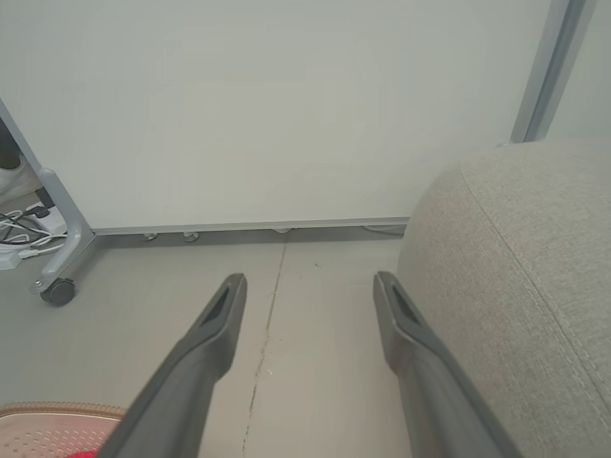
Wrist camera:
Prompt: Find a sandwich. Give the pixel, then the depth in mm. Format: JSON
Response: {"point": null, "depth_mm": null}

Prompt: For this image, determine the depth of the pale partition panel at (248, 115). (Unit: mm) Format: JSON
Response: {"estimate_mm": 551}

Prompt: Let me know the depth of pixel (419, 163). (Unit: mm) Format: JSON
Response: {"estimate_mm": 601}

